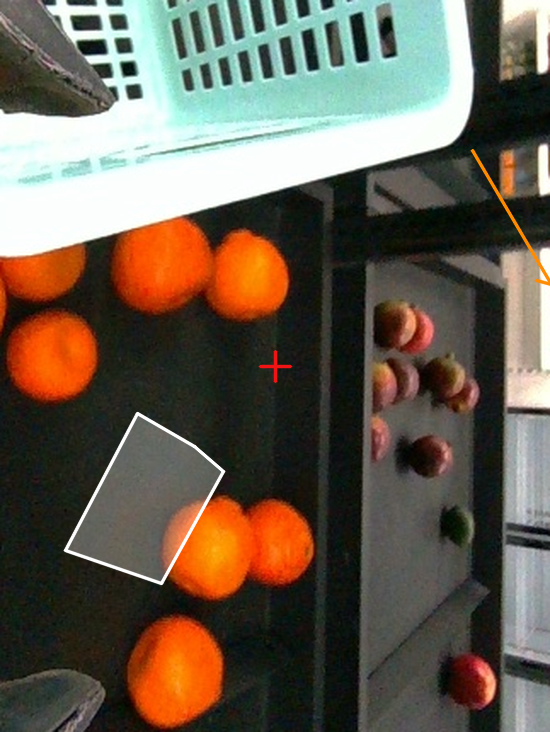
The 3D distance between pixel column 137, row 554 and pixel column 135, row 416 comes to 14.0 centimetres.
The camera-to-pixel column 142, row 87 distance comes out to 40.3 centimetres.
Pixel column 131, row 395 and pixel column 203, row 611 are 28.3 centimetres apart.
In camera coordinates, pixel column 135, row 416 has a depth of 64.6 centimetres.
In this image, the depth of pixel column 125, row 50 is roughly 39.7 centimetres.
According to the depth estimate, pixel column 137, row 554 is 67.1 centimetres from the camera.
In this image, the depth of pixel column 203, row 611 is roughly 76.0 centimetres.
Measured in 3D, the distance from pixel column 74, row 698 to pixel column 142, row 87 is 38.1 centimetres.
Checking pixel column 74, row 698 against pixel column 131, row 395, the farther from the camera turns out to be pixel column 131, row 395.
